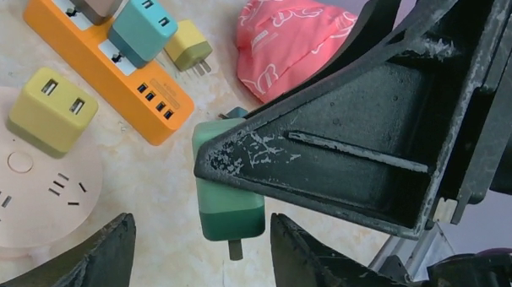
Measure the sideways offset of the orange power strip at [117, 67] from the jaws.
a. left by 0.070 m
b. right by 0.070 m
a
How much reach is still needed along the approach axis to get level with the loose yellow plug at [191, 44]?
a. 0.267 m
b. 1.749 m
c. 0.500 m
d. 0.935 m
a
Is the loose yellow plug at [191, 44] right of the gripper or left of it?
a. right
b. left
b
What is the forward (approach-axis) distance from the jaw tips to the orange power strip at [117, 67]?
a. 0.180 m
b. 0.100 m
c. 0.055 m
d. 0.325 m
a
